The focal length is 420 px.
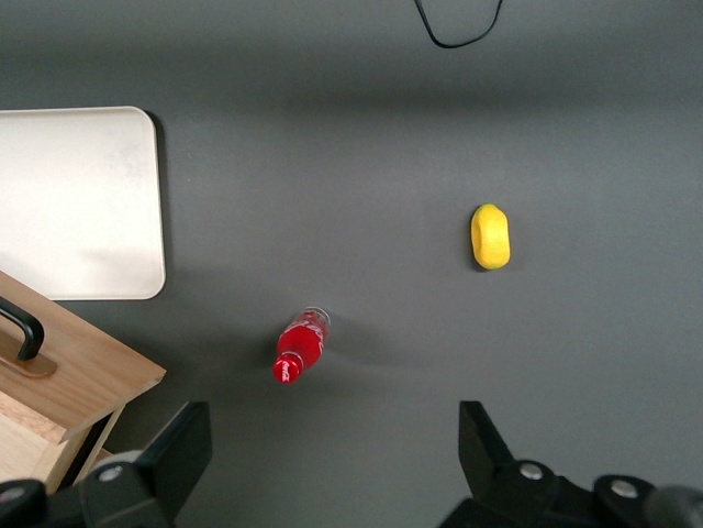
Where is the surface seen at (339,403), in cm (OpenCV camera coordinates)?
(-2.5, 20.5, 62.5)

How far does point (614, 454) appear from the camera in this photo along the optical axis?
61.8 cm

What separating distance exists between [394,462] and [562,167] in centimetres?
48.8

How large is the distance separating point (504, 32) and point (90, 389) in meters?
0.63

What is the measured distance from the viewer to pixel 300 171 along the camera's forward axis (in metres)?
0.59

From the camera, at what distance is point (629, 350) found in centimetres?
60.1

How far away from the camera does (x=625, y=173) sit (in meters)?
0.57

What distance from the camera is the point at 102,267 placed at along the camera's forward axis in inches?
24.17

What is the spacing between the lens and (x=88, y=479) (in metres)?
0.10

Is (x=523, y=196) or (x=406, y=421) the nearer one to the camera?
(x=523, y=196)

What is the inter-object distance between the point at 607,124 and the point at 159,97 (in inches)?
24.30

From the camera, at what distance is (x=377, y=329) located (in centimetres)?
61.0

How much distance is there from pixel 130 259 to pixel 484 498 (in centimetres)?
63.8

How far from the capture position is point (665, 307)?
59.2cm

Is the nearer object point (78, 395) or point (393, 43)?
point (78, 395)

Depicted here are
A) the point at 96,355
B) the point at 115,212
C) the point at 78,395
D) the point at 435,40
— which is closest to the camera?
the point at 78,395

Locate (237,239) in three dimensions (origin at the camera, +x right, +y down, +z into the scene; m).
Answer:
(-0.169, -0.036, 0.604)

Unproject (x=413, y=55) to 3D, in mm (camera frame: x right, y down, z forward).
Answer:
(77, -282, 569)

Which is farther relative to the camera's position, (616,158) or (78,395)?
(616,158)

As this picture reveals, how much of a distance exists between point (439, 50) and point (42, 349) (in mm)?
570

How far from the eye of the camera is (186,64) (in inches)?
22.82

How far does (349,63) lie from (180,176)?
283 millimetres

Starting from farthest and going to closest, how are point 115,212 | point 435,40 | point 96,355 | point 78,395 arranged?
1. point 115,212
2. point 435,40
3. point 96,355
4. point 78,395
